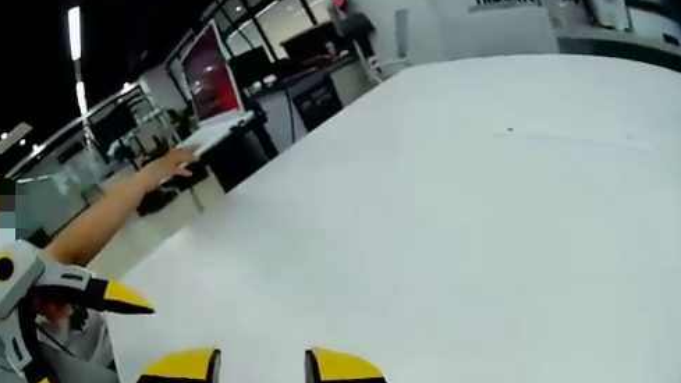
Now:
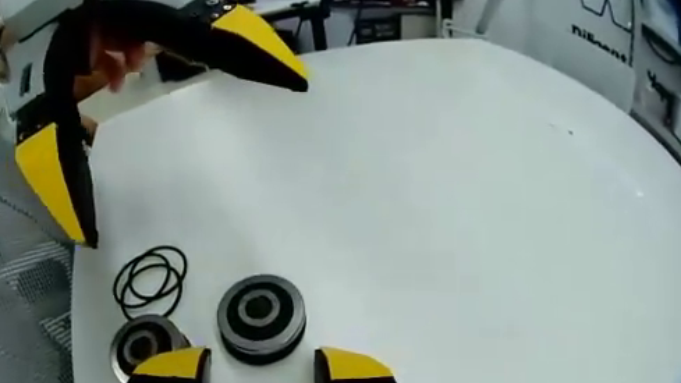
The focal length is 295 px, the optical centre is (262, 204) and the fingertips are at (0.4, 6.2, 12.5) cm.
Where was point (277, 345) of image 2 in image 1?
out of view
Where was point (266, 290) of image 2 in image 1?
out of view
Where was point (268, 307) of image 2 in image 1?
out of view
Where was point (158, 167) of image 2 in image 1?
[175, 328]
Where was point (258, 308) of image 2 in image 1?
out of view
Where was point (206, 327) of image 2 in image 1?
out of view
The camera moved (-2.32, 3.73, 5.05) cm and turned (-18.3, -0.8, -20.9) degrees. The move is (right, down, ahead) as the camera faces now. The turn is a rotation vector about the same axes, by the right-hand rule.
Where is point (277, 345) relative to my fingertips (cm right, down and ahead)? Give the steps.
In image 1: out of view, so can't triangulate
Depth ~ 11.8 cm
Right of the camera ~ 0.7 cm
Down from the camera ~ 6.2 cm
Offset = (right, down, depth) - fingertips = (0.7, 6.2, 11.8) - (0.4, 6.2, 12.5) = (0.3, 0.0, -0.7) cm
Is that point where the fingertips would close? yes
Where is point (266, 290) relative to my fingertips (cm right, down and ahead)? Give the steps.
In image 1: out of view, so can't triangulate
Depth ~ 13.7 cm
Right of the camera = (x - centre x) * depth / focal length = (266 - 262) * 13.7 / 295 = 0.2 cm
Down from the camera = (y - centre y) * depth / focal length = (290 - 204) * 13.7 / 295 = 4.0 cm
Offset = (right, down, depth) - fingertips = (0.2, 4.0, 13.7) - (0.4, 6.2, 12.5) = (-0.2, -2.2, 1.2) cm
Is that point where the fingertips would close? no
